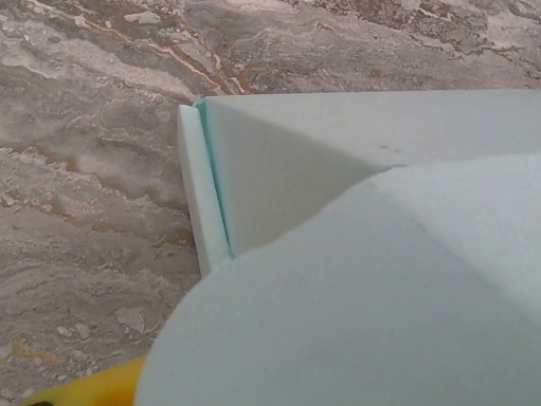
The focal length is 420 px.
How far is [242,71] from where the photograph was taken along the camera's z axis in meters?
0.202

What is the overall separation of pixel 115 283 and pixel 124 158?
0.169ft

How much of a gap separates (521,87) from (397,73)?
3.37 inches

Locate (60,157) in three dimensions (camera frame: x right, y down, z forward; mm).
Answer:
(-82, -18, 159)

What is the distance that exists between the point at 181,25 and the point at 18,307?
0.480 feet

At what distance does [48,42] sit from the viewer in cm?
18.0

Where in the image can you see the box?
[396,301]

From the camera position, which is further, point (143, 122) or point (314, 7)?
point (314, 7)

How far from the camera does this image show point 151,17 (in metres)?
0.202

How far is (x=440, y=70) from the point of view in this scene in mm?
240

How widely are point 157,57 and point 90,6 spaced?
0.042 metres

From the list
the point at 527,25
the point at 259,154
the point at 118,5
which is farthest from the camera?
the point at 527,25

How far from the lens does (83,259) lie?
0.145 metres

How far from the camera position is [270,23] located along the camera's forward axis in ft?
0.726

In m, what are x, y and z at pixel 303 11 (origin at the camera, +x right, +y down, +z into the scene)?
(0.018, -0.107, 0.232)

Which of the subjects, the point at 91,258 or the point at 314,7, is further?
the point at 314,7

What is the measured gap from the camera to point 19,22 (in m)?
0.181

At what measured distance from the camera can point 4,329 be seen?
130 millimetres
